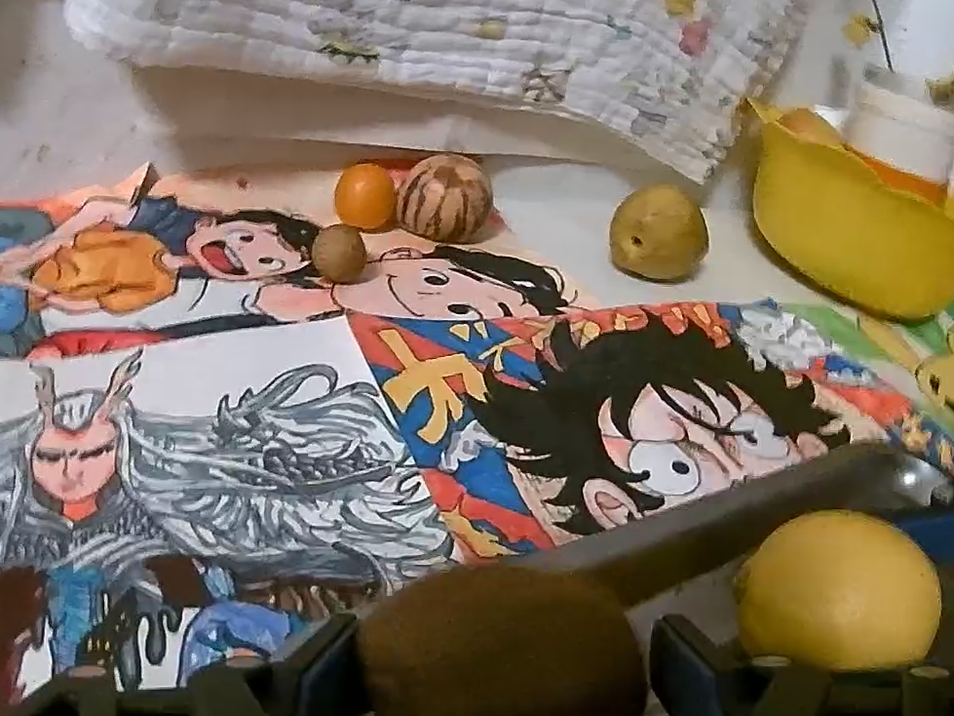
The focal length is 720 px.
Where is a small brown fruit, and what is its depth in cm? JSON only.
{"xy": [340, 253], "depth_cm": 31.1}
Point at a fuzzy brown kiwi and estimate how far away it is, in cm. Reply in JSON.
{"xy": [504, 685], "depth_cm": 12.6}
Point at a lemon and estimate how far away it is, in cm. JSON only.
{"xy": [840, 592], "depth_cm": 16.5}
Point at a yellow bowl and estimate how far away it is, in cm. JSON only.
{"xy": [874, 236], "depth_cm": 39.9}
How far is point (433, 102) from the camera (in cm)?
37.4
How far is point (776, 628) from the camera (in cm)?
17.0
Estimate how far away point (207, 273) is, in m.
0.304
